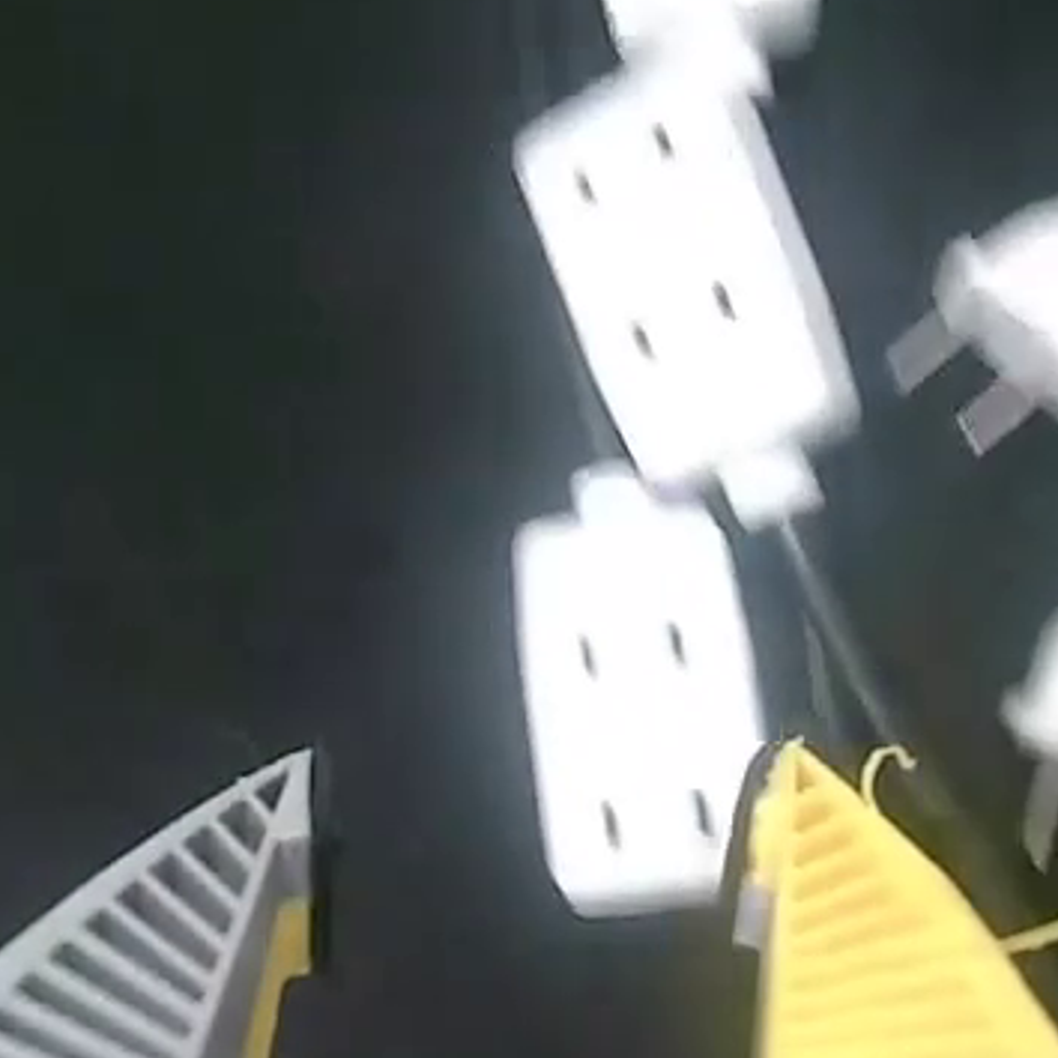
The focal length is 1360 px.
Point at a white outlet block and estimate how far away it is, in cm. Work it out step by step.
Position in the image: (635, 650)
Endpoints: (615, 471), (667, 907)
Apparent size = √((667 − 615)² + (907 − 471)²) = 439 px
True size ≈ 5.9 cm
Depth = focal length × true size / apparent size = 1360 × 5.9 / 439 = 18.3 cm
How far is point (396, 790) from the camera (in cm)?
20.1
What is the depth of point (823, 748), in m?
0.18
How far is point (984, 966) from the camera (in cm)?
9.7
